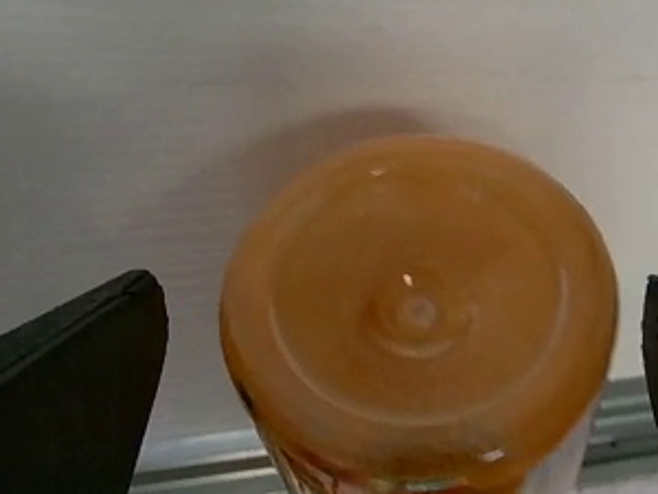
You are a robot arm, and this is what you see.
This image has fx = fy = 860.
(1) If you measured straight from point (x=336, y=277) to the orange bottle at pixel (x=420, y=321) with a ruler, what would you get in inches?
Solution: 0.6 inches
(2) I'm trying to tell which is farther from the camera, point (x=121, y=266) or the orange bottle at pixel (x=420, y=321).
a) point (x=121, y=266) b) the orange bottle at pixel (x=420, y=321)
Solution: a) point (x=121, y=266)
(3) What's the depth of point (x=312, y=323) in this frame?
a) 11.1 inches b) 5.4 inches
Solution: b) 5.4 inches
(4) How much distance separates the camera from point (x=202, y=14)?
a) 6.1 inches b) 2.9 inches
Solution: a) 6.1 inches
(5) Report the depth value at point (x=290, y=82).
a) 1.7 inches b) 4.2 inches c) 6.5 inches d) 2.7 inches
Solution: c) 6.5 inches
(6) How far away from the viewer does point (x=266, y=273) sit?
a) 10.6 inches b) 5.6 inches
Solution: b) 5.6 inches
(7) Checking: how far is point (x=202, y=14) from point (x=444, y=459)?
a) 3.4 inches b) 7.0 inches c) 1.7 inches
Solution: a) 3.4 inches
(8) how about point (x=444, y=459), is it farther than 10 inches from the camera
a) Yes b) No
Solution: b) No
